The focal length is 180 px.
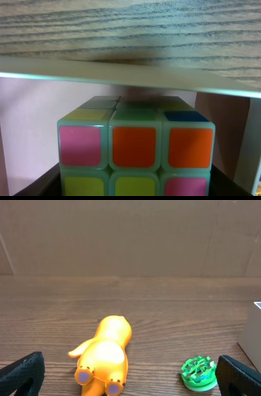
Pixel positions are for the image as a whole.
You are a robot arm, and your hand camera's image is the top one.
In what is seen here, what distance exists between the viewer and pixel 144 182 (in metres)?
0.064

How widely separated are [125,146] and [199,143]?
2.6 centimetres

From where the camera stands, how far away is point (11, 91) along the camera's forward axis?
16.7cm

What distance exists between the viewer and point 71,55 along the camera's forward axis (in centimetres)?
15.5

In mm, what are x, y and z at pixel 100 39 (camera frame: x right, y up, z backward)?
(-25, 50, -150)

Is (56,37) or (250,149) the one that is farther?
(56,37)

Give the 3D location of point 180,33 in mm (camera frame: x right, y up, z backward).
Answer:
(41, 53, -144)

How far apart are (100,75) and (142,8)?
9.4 cm

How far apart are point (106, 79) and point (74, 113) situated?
0.069 feet

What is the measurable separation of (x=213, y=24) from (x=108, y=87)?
0.101m

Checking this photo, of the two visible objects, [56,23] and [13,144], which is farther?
[13,144]

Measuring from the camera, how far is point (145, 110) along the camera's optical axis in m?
0.079

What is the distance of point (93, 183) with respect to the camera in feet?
0.213

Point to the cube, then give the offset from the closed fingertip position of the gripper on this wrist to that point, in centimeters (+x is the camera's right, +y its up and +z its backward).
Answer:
(135,147), offset (0.0, 1.7, 3.3)

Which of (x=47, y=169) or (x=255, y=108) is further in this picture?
(x=47, y=169)

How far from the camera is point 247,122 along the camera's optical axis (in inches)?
3.00

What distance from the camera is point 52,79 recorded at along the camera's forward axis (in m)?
0.064

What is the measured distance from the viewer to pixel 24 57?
15.9cm
